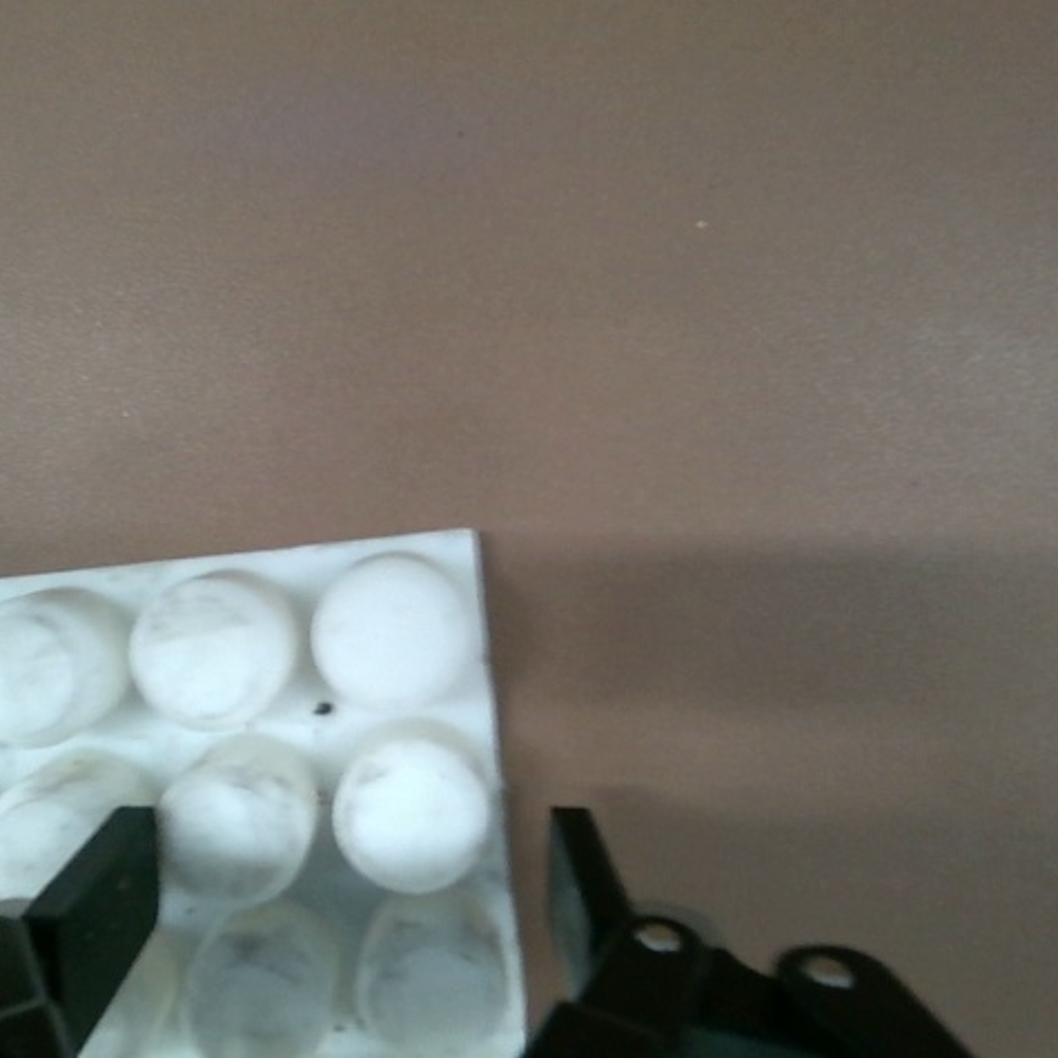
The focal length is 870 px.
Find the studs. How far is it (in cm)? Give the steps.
Position in the image: (390, 802)
Edge pixels: (356, 758), (468, 870)
Apparent size = √((468 − 356)² + (870 − 758)²) = 158 px
True size ≈ 2.8 cm
Depth = focal length × true size ÷ apparent size = 870 × 2.8 ÷ 158 = 15.4 cm
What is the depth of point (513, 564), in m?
0.17
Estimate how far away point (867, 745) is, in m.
0.17
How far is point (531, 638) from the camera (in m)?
0.17
